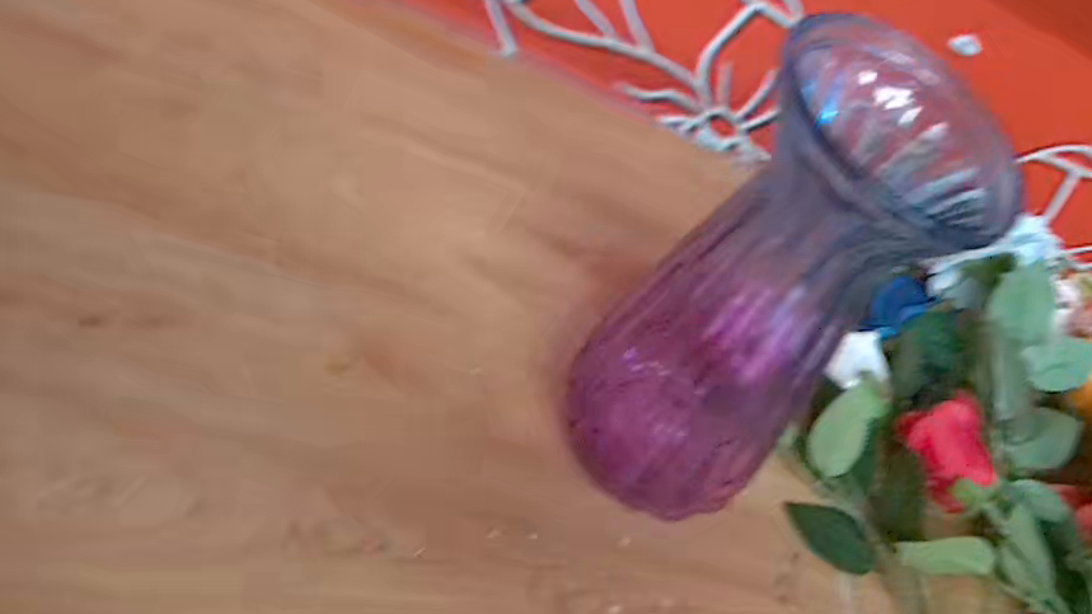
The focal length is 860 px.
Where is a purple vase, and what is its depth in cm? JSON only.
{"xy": [814, 235], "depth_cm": 29.9}
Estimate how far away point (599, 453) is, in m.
0.400
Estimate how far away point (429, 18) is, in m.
0.559
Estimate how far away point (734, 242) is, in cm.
33.2
